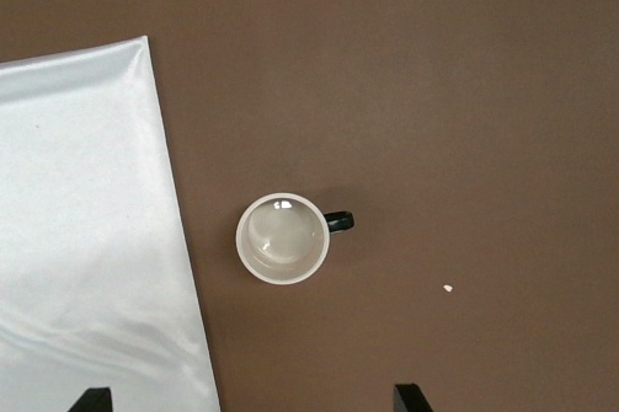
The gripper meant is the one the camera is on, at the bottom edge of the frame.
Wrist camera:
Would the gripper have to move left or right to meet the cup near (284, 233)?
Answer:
Right.
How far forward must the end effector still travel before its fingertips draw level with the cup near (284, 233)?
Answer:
40.3cm.
